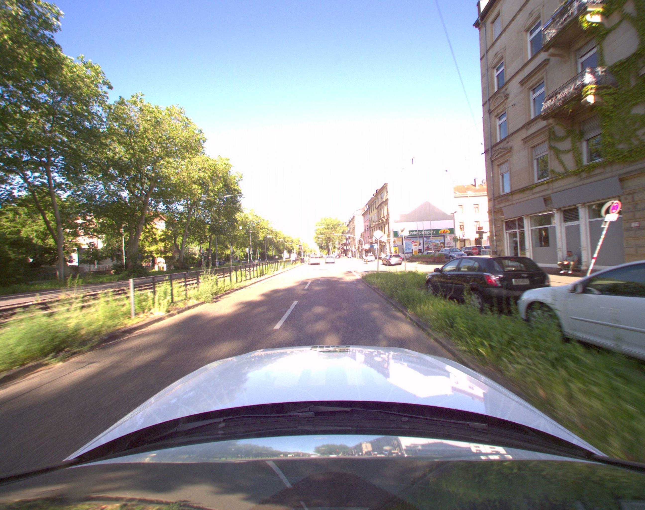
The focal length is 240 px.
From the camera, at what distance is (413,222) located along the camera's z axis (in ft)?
142

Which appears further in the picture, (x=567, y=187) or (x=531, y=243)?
(x=531, y=243)

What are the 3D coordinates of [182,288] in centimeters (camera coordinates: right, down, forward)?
(-537, 129, 900)

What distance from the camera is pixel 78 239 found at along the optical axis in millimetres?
41394

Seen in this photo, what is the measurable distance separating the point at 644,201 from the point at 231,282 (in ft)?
55.2

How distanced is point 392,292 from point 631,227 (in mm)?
10219

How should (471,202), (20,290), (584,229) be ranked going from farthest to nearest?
(471,202)
(20,290)
(584,229)

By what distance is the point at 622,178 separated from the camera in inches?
380

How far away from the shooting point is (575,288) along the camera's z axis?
11.8 feet

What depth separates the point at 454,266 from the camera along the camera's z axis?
7397mm

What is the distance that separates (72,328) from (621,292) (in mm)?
7696

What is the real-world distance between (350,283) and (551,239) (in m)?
11.1

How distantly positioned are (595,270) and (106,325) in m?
8.34

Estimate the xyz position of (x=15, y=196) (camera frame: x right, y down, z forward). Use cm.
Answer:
(-2643, -477, 2044)

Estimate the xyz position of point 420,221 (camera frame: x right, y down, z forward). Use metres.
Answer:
(16.89, -5.64, 43.42)

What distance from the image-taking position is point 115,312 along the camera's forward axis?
542 cm

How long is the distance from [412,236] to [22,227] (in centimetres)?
6152

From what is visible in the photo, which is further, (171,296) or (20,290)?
(20,290)

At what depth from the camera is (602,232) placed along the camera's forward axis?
1068 cm

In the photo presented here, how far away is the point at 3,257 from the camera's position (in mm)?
16877

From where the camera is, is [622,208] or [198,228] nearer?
[622,208]

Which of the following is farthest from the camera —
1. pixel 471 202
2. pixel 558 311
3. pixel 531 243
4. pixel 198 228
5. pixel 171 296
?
pixel 471 202

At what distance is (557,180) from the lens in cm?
1235
